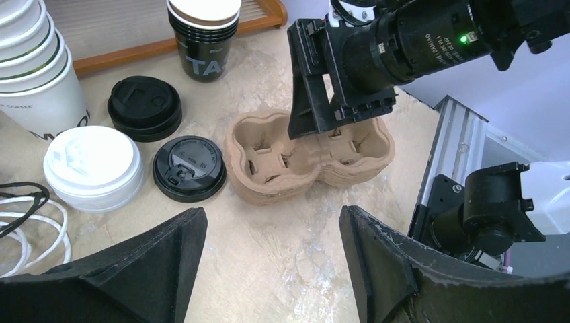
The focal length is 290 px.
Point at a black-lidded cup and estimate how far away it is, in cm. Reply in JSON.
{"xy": [144, 106], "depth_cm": 36.1}
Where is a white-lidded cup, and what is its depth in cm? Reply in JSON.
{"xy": [91, 165], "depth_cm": 30.2}
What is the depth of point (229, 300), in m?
0.324
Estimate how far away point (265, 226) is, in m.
0.373
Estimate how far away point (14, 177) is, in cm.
32.1
